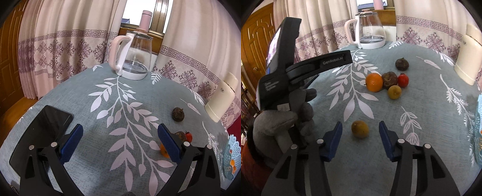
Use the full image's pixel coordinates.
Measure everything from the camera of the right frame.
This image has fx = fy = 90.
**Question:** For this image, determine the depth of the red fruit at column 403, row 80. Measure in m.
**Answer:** 0.183 m

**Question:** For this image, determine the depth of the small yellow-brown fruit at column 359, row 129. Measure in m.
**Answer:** 0.127 m

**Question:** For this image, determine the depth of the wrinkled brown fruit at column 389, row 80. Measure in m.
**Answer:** 0.187 m

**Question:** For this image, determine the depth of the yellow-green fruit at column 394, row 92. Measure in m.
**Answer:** 0.166 m

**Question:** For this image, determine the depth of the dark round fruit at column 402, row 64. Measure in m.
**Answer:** 0.229 m

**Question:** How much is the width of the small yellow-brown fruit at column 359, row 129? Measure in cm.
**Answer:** 2.6 cm

